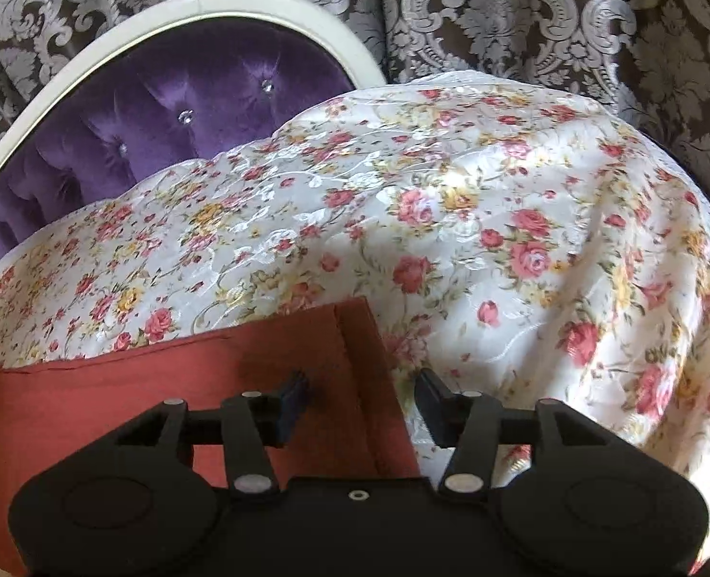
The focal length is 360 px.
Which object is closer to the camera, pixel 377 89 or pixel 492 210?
pixel 492 210

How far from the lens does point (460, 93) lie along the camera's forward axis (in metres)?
0.357

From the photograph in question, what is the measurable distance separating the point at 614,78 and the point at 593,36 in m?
0.061

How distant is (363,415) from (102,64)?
489mm

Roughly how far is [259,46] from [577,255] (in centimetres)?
37.6

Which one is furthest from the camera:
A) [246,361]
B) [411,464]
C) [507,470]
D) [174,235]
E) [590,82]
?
[590,82]

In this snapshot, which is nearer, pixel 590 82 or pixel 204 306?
pixel 204 306

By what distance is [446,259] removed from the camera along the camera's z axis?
0.201 m

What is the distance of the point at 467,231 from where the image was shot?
21.3cm

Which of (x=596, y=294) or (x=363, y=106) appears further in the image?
(x=363, y=106)

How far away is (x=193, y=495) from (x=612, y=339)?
19.0 cm

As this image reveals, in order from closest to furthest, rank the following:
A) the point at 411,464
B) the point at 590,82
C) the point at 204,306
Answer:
the point at 411,464, the point at 204,306, the point at 590,82

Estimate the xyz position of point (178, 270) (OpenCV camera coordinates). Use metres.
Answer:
(-0.132, -0.015, 0.247)

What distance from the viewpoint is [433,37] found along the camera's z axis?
1.218ft

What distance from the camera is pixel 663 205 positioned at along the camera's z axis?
201 millimetres

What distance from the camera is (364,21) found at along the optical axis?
1.202ft

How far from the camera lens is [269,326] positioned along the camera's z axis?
0.627 ft

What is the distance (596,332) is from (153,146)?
1.527 ft

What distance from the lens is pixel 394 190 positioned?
0.240 m

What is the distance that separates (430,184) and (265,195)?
134 millimetres

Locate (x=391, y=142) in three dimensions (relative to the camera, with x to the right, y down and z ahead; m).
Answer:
(0.032, -0.130, 0.300)

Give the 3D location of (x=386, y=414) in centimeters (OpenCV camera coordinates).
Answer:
(1.3, 5.3, 14.5)

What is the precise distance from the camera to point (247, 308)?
206mm
